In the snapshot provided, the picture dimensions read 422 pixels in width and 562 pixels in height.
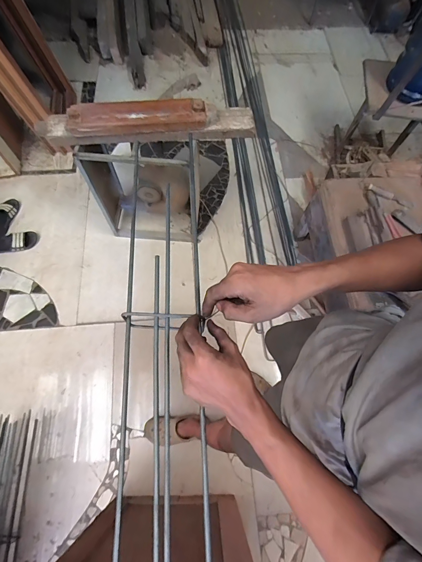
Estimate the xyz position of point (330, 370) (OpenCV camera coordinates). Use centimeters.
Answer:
(18.6, 14.0, 45.0)

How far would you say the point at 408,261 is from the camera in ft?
1.195

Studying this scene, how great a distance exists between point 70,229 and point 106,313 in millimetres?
586

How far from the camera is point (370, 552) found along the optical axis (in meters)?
0.266

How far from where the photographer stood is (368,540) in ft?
0.886

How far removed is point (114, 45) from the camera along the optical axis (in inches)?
84.89

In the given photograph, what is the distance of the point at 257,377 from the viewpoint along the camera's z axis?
132.9 cm

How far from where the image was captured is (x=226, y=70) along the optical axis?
228.2cm

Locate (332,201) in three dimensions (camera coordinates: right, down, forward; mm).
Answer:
(541, -354, 1284)

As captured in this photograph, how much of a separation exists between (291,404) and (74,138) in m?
1.136

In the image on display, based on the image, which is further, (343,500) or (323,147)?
(323,147)

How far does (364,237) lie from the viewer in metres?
1.172

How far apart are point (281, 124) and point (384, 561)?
2253 mm

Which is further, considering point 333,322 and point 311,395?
point 333,322

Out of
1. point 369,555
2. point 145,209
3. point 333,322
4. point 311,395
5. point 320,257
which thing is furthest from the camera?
point 145,209

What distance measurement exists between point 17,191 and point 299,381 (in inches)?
76.51

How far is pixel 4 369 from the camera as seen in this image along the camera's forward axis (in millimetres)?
1368

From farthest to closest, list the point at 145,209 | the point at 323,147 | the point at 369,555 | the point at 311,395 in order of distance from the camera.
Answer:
the point at 323,147 > the point at 145,209 > the point at 311,395 > the point at 369,555

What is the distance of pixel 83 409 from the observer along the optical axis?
1337 millimetres

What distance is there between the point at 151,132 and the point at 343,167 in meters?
1.053

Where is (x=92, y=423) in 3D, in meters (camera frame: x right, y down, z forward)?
(-0.541, 0.648, 1.314)

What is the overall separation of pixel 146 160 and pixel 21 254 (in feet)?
3.280
